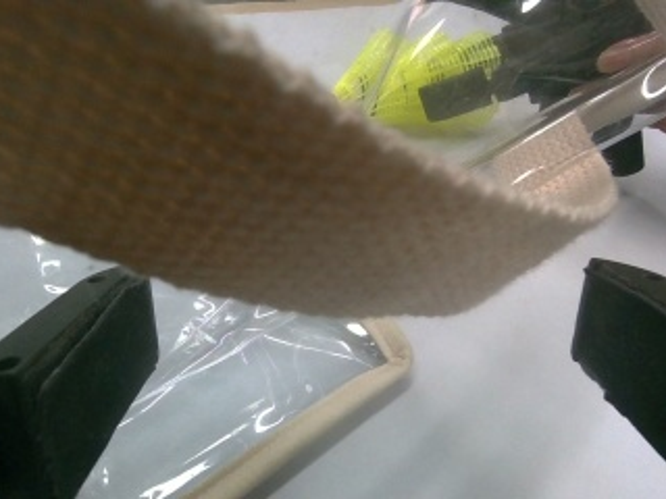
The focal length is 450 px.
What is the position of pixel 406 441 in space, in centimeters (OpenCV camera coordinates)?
(2.5, 6.5, 15.2)

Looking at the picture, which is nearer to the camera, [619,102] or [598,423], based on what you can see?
[619,102]

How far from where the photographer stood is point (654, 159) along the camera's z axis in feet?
1.18

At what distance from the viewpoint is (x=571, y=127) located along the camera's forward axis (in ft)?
0.38

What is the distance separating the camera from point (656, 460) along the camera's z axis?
166 millimetres

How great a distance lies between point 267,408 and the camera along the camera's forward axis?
0.15m

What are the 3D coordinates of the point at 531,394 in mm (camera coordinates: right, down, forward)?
(77, 56, 176)

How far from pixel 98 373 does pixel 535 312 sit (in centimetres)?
19.3

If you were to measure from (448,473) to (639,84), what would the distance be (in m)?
0.12

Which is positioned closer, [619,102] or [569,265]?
[619,102]

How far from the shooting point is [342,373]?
164 mm

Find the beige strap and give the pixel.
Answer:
(190, 177)

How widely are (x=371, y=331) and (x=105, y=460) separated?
98 millimetres

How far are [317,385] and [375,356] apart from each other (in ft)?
0.09

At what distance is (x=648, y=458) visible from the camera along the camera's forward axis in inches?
6.52

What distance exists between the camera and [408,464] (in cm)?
14.7

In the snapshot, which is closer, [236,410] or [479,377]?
[236,410]

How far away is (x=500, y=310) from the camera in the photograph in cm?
20.7
